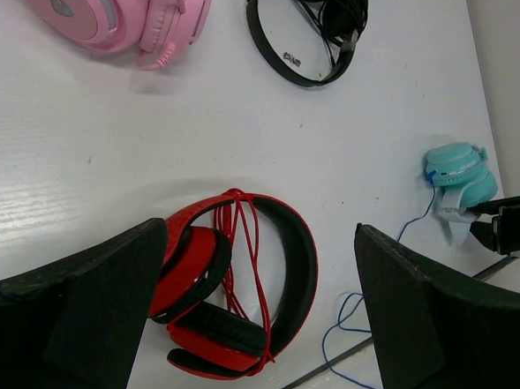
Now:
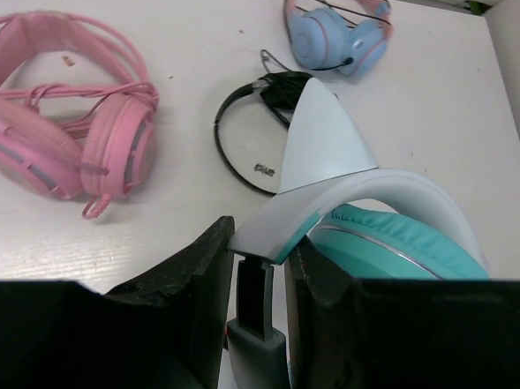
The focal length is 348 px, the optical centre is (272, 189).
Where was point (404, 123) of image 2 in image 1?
[401, 35]
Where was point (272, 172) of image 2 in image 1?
[298, 62]
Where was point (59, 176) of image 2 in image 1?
[128, 8]
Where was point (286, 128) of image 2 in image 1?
[311, 20]
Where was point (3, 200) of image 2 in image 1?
[28, 51]
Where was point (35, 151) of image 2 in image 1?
out of view
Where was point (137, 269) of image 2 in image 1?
[183, 145]
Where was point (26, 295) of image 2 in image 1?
on the gripper
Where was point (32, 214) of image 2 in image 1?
[64, 72]
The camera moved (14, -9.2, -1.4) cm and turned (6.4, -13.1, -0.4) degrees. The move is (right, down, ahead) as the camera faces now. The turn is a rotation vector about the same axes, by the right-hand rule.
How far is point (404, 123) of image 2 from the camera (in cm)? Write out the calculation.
Same point in image 1: (401, 35)
Lens distortion: small
Without the rotation = (401, 35) rotated by (-6.4, 13.1, 0.4) degrees = (494, 66)
Shift in x = 494 - 404 = 90 px
Pixels from centre = 494 - 272 = 222 px
Depth = (focal length * move right - pixels from centre * move ahead) / shift = (348 * 14 - 222 * (-1.4)) / 90 = (4872 - (-310.8)) / 90 = 5182.8 / 90 = 57.6 cm
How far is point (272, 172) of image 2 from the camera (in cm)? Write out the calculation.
Same point in image 1: (298, 62)
Lens distortion: small
Without the rotation = (298, 62) rotated by (-6.4, 13.1, 0.4) degrees = (379, 101)
Shift in x = 379 - 272 = 107 px
Pixels from centre = 379 - 272 = 107 px
Depth = (focal length * move right - pixels from centre * move ahead) / shift = (348 * 14 - 107 * (-1.4)) / 107 = (4872 - (-149.8)) / 107 = 5021.8 / 107 = 46.9 cm
